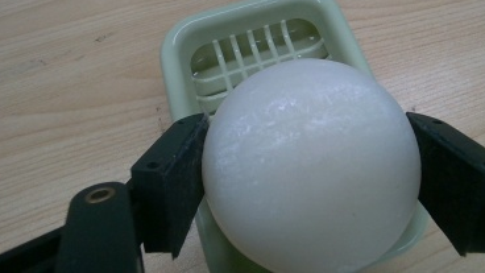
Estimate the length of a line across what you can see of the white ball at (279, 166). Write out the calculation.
Actual size ≈ 6.1 cm
Edge pixels: (203, 166), (419, 166)
Size in the image = 419 - 203 = 216 px
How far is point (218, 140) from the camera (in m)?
0.079
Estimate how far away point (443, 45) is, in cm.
16.0
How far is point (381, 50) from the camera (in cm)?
16.0
